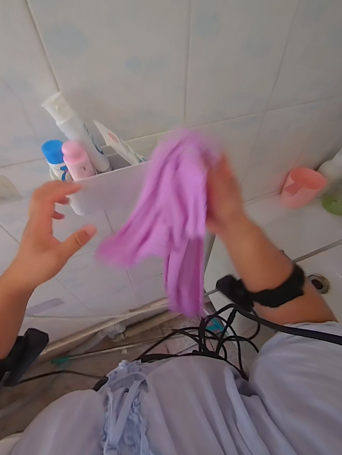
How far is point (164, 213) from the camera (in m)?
0.273
